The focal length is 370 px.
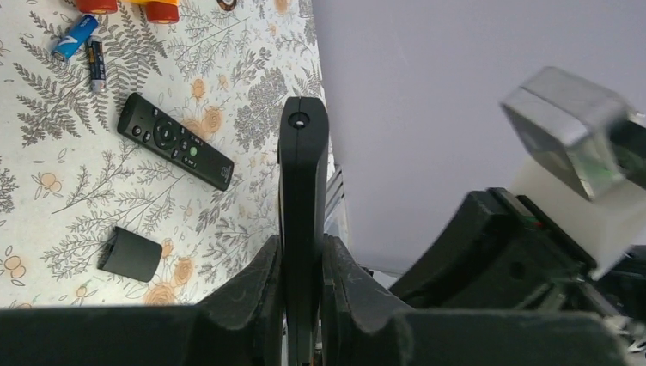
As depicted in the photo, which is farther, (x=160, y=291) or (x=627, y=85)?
(x=627, y=85)

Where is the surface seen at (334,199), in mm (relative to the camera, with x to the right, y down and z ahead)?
(24, 37, 803)

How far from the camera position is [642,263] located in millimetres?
187

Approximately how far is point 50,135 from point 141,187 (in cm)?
9.0

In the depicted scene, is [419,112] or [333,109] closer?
[419,112]

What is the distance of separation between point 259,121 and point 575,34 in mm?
481

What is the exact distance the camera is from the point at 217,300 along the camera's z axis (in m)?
0.080

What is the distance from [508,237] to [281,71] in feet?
1.518

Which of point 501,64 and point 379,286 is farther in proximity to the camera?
point 501,64

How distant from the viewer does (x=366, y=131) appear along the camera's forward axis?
762mm

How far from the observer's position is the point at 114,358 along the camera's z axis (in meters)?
0.030

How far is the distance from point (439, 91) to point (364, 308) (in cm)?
65.5

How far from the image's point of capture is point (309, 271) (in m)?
0.108

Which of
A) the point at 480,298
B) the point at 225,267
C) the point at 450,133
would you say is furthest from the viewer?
the point at 450,133

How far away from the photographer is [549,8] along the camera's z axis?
0.553 meters

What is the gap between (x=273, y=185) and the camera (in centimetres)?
56.3

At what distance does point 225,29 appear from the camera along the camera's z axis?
437 mm

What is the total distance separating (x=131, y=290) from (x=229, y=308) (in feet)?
1.019

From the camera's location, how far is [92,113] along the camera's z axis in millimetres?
289

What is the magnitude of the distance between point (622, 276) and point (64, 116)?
36.1 cm

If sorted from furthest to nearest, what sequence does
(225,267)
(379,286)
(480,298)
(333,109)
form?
(333,109), (225,267), (480,298), (379,286)

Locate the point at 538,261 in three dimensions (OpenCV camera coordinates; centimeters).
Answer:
(8.4, 3.1, 14.4)

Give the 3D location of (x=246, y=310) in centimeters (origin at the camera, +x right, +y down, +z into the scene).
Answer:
(-1.5, 2.6, 7.2)
